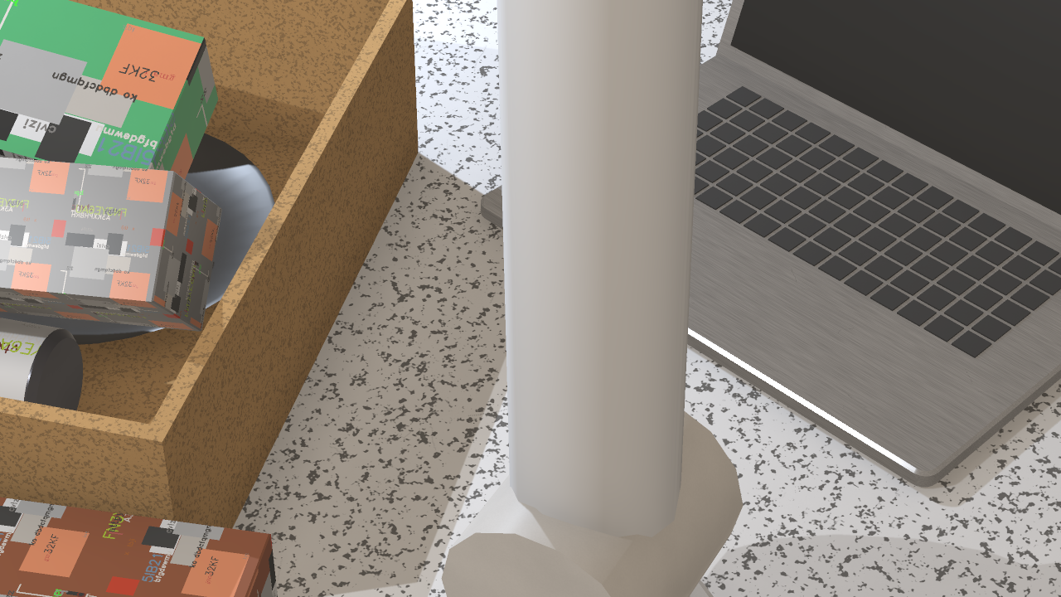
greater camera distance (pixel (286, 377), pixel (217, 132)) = pixel (217, 132)
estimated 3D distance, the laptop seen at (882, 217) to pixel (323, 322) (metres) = 0.34
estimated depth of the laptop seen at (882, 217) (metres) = 1.28
